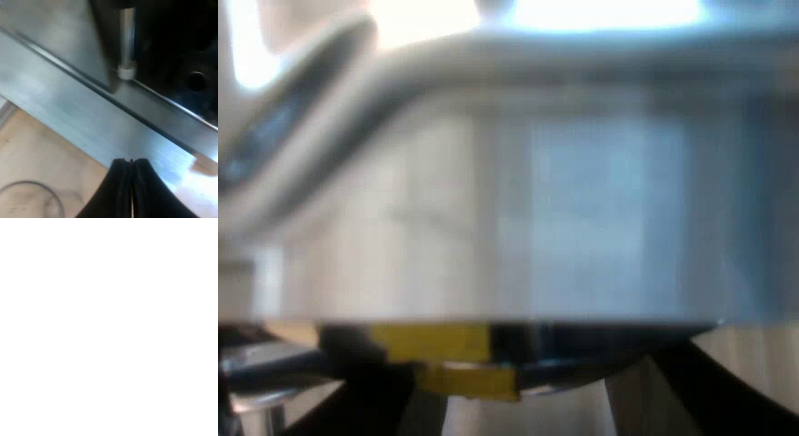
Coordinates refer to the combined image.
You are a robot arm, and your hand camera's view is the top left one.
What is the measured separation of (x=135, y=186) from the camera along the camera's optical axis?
9.3 centimetres

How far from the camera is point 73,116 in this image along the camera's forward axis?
0.816 feet

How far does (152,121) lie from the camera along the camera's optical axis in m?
0.243

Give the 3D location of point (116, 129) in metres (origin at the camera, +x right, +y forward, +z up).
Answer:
(0.006, 0.243, -0.018)

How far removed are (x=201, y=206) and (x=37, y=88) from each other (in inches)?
7.68

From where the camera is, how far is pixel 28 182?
0.285m

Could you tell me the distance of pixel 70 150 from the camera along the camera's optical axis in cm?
29.5

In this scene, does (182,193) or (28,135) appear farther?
(28,135)

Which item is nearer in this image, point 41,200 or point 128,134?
point 128,134

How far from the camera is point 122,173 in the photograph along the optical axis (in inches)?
3.93

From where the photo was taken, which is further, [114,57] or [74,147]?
[74,147]

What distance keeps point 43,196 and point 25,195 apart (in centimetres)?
1.8

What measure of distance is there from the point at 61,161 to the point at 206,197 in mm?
152

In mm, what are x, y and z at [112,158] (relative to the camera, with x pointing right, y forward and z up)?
(3, 235, -43)

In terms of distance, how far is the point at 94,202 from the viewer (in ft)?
0.268

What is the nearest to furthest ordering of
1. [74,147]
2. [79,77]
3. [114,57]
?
[114,57] → [79,77] → [74,147]

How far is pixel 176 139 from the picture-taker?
240 mm

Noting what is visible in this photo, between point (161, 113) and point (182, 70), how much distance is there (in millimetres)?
45

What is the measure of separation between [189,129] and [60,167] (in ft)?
0.452

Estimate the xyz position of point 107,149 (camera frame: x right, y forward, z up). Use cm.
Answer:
(-0.1, 23.7, -3.5)

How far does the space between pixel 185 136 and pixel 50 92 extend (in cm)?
12.9

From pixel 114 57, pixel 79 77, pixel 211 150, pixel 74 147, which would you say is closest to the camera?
pixel 114 57

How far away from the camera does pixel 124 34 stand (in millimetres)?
174
